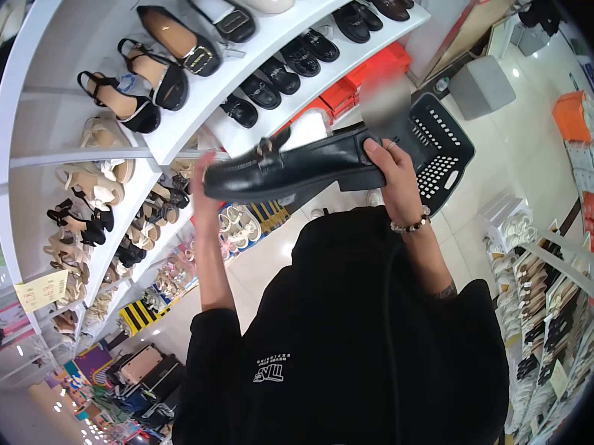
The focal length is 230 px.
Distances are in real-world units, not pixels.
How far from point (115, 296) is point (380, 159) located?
1763 millimetres

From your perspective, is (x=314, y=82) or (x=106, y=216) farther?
(x=314, y=82)

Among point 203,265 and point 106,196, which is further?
point 106,196

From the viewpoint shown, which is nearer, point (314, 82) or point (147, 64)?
point (147, 64)

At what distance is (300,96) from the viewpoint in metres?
0.725

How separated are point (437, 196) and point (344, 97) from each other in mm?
634

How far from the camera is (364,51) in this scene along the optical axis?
61.1 centimetres

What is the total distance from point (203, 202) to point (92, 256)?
0.708m

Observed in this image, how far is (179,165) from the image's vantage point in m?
0.828

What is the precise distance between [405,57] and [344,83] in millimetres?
464

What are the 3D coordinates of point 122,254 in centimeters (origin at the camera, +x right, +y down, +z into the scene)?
(-91.3, 17.5, 94.2)

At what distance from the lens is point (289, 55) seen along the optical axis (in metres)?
0.588

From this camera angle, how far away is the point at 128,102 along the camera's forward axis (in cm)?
34.8

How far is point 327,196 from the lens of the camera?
4.820ft

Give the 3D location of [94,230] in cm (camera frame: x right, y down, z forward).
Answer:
(-63.8, 2.8, 51.3)

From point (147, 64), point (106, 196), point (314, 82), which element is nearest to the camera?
point (147, 64)

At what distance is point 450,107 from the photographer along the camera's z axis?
112.7cm

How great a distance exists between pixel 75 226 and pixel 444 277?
1038mm

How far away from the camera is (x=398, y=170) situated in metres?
0.253

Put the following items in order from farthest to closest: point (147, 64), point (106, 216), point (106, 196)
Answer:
point (106, 216), point (106, 196), point (147, 64)

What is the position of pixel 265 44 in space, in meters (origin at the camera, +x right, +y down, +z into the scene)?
(-0.053, -0.344, 0.339)

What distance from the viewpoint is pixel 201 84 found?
1.267 feet

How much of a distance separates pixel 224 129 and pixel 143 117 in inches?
17.03
